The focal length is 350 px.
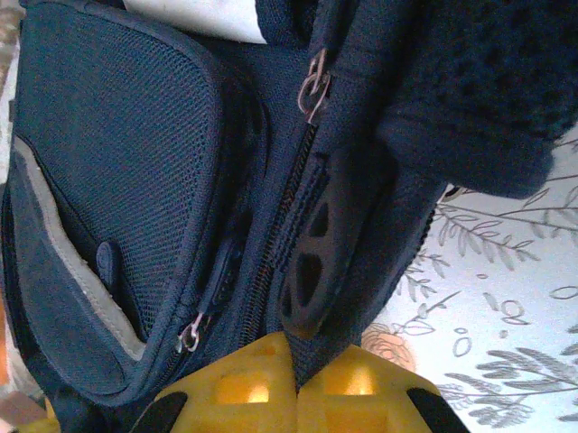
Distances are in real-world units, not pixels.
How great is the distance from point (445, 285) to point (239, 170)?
0.290ft

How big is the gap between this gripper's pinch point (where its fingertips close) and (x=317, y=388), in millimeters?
30

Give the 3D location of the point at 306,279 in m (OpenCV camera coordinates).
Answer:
(0.003, 0.012, 0.068)

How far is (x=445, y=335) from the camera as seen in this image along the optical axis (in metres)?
0.135

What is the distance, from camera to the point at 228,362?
74 millimetres

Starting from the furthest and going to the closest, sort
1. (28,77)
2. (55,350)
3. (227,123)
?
1. (28,77)
2. (55,350)
3. (227,123)

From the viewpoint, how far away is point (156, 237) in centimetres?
12.5

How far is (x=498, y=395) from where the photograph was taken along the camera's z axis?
4.93 inches

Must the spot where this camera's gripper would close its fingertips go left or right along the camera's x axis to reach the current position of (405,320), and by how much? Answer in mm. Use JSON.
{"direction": "right", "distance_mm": 46}

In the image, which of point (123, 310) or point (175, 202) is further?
point (123, 310)

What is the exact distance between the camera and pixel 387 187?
63 millimetres

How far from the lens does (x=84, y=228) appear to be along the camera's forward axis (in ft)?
0.531

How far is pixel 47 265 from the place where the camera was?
0.176 m

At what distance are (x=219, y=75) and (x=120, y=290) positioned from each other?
0.093 meters

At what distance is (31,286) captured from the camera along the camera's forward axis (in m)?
0.198

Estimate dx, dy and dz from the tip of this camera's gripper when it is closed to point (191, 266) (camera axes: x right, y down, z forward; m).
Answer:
(-0.034, -0.019, 0.021)

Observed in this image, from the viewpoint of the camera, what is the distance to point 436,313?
13.7cm

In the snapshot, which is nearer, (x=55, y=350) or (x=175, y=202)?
(x=175, y=202)

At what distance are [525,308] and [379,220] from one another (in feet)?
0.293

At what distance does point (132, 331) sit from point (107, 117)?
8.7 centimetres

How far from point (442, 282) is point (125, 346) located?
0.122 metres

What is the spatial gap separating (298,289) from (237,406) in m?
0.023

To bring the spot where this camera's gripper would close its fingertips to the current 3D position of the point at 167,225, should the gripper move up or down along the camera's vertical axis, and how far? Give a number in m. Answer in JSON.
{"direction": "up", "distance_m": 0.032}

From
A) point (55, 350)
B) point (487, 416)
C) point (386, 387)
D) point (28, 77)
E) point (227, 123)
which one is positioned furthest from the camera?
point (28, 77)

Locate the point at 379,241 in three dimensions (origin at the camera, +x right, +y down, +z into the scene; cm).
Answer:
(1.6, 0.5, 6.4)

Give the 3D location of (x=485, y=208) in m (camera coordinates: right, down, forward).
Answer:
(0.069, -0.003, 0.124)

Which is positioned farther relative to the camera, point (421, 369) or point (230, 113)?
point (421, 369)
